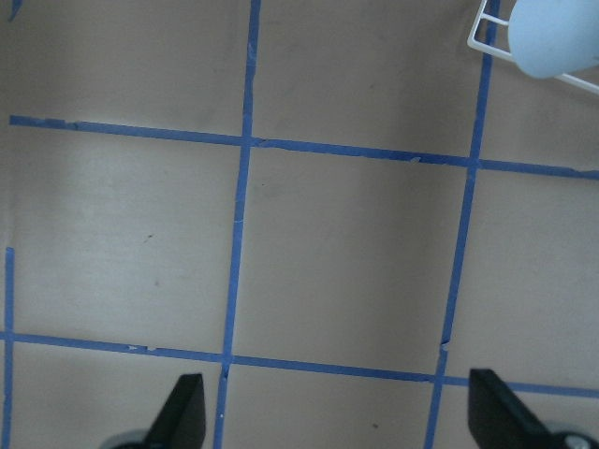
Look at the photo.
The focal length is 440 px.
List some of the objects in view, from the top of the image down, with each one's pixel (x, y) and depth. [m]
1. light blue cup: [547, 38], 0.324 m
2. white wire dish rack: [493, 50], 0.435 m

